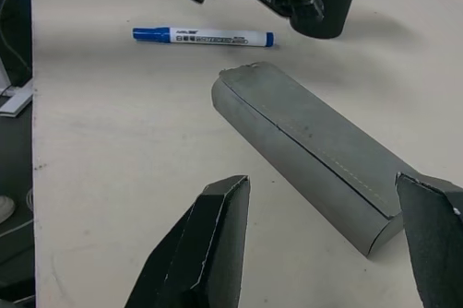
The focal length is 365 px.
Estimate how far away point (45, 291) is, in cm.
15.1
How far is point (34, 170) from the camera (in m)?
0.200
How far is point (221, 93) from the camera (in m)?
0.246
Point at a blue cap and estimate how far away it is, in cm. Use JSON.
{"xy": [152, 35], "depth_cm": 32.9}
